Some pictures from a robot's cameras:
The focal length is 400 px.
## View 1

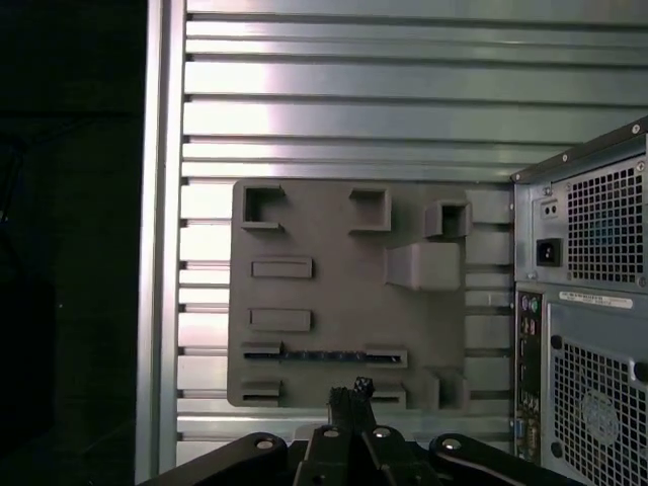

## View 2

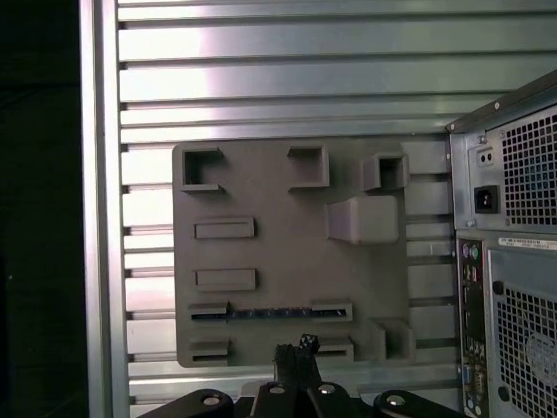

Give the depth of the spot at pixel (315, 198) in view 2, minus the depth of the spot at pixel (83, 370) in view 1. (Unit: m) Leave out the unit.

-0.785

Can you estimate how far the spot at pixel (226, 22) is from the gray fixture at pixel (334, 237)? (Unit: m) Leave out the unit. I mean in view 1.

0.232

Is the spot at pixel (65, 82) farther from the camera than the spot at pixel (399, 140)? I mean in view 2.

Yes.

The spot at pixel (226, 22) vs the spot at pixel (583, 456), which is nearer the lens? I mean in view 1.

spot at pixel (583, 456)

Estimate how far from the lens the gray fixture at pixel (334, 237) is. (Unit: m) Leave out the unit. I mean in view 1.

0.370

